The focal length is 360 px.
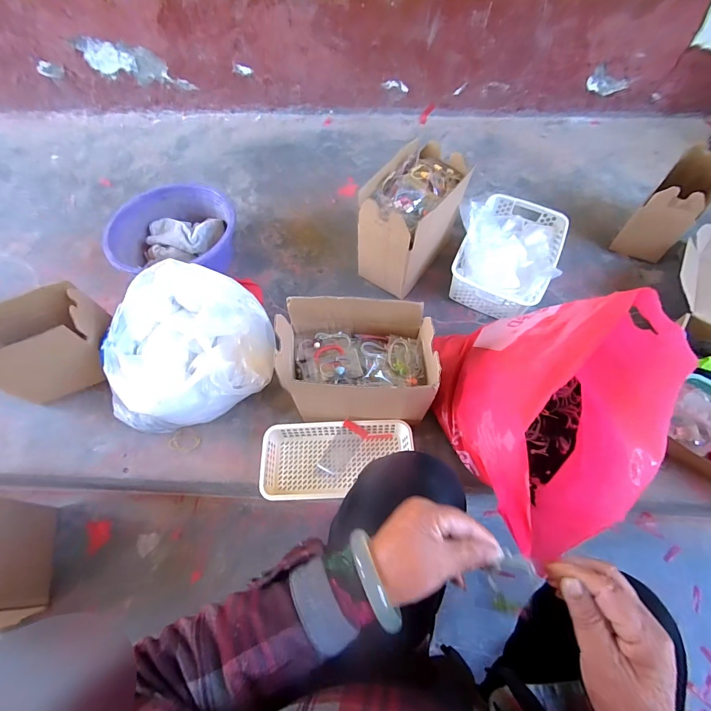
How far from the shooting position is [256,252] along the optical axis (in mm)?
921

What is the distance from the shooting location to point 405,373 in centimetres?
59.3

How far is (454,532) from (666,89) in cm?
161.8

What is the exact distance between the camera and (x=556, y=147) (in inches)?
45.58

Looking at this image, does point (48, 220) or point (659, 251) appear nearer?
point (659, 251)

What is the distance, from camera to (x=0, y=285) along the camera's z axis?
887mm

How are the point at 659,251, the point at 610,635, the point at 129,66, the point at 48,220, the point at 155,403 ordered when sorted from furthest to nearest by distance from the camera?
the point at 129,66, the point at 48,220, the point at 659,251, the point at 155,403, the point at 610,635

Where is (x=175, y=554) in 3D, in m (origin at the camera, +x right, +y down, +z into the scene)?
(-0.391, 0.430, 0.778)

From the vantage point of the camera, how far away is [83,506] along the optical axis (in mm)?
842

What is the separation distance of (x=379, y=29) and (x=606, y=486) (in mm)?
1219

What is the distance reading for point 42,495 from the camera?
0.86 meters

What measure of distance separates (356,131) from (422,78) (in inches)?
10.00

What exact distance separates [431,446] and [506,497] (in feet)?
0.77

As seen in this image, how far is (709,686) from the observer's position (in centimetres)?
66.9

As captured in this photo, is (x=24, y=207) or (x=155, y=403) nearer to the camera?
(x=155, y=403)

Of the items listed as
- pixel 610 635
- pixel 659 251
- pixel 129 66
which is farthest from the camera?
pixel 129 66

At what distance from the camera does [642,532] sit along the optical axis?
77.4 cm

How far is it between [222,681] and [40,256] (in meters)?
1.11

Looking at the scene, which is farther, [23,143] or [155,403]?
[23,143]

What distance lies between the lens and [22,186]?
1052 mm

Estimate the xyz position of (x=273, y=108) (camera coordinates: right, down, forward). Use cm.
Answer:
(-27.6, -83.7, 121.6)

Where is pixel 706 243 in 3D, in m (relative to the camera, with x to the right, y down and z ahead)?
(0.864, -0.277, 0.884)

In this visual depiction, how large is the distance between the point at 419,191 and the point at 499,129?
2.486 feet
